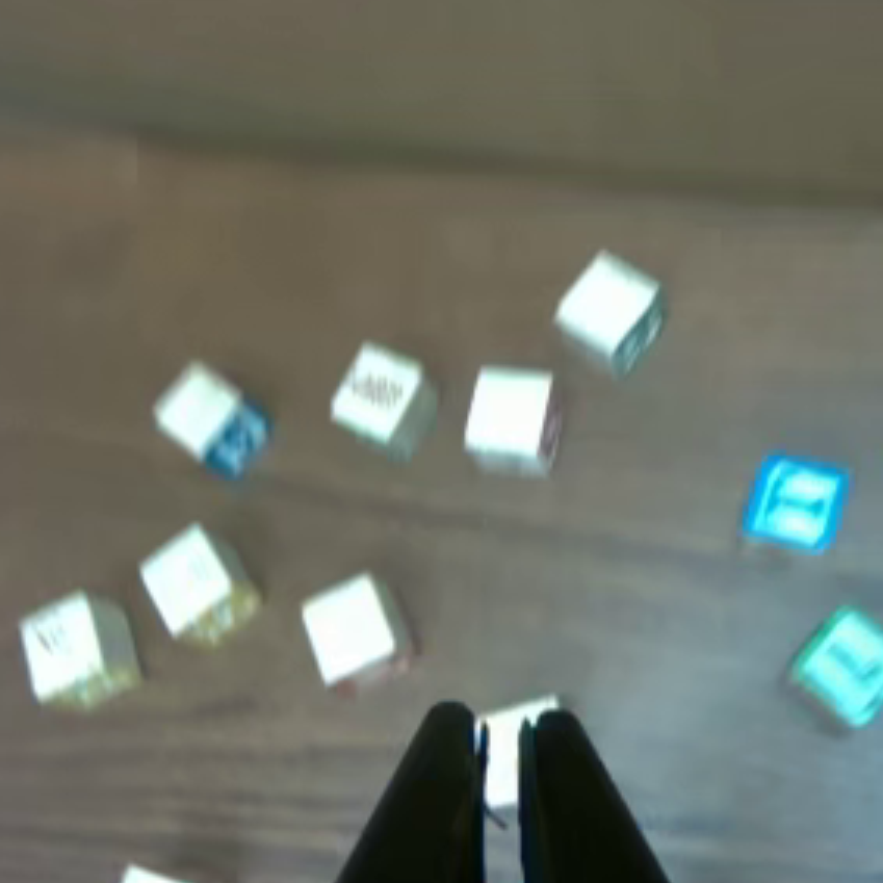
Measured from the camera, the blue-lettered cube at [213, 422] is 42.0 centimeters away.
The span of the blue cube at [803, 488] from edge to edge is 3.1 centimeters.
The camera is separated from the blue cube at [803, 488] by 35.7 centimeters.
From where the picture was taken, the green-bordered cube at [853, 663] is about 33.2 centimeters away.
